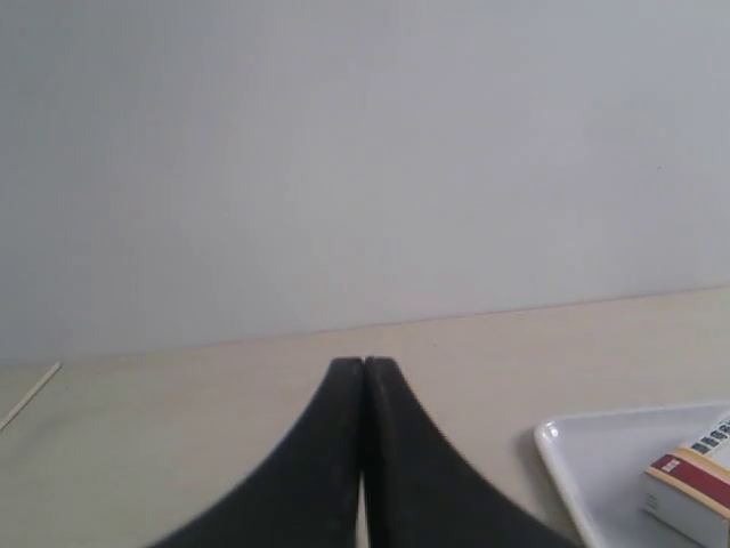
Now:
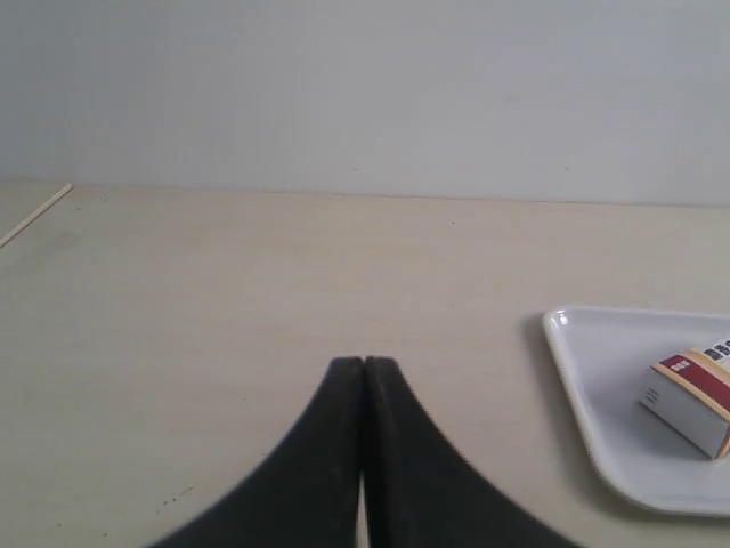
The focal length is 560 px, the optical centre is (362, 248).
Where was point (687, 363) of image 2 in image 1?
[677, 462]
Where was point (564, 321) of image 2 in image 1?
[554, 433]
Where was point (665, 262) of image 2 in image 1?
[644, 356]
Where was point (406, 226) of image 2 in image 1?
[391, 355]
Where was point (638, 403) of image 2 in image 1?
[641, 511]
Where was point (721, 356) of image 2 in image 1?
[708, 449]
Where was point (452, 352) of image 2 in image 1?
hidden
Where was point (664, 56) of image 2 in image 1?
[597, 168]
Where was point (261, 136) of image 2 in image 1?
[241, 288]
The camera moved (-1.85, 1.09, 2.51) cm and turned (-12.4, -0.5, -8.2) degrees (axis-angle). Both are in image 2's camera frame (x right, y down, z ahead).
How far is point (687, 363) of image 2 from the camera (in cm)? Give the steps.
Match in image 1: (677, 462)
Lens distortion: small
Corrected for the turn = (677, 462) rotated by (12.4, 0.5, 8.2) degrees = (640, 372)
Parallax in x = 640 − 687 = -47 px
Pixels from centre = 640 − 362 = 278 px
Depth = (focal length × move right − pixels from centre × move ahead) / parallax = (560 × (-1.85) − 278 × 2.51) / (-47) = (-1036 − 697.78) / (-47) = -1733.78 / (-47) = 36.9 cm
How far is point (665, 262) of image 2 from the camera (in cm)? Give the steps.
Match in image 1: (644, 356)
Lens distortion: small
Corrected for the turn = (644, 356) rotated by (12.4, 0.5, 8.2) degrees = (634, 273)
Parallax in x = 634 − 665 = -31 px
Pixels from centre = 634 − 362 = 272 px
Depth = (focal length × move right − pixels from centre × move ahead) / parallax = (560 × (-1.85) − 272 × 2.51) / (-31) = (-1036 − 682.72) / (-31) = -1718.72 / (-31) = 55.4 cm
